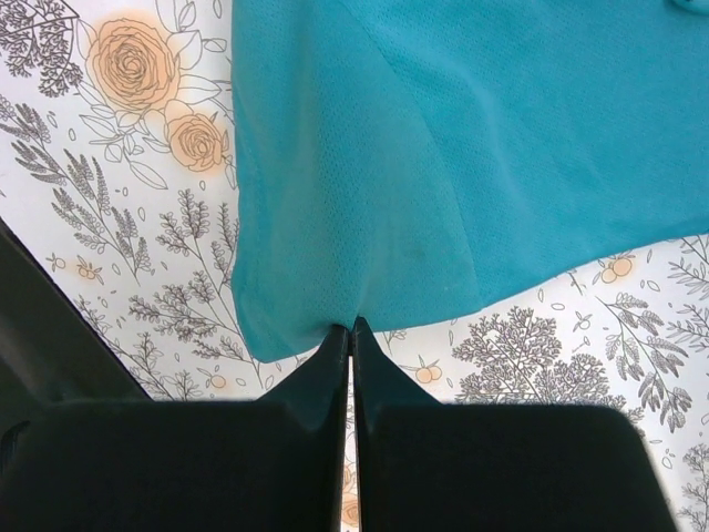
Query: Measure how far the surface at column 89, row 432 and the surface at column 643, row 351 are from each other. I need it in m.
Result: 0.283
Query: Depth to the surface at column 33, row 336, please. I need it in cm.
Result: 25.3
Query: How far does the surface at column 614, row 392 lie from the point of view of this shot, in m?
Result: 0.256
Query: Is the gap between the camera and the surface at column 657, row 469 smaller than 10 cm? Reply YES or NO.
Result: NO.
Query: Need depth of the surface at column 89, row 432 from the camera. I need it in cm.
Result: 3.2
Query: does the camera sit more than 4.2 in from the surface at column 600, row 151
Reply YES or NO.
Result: YES.
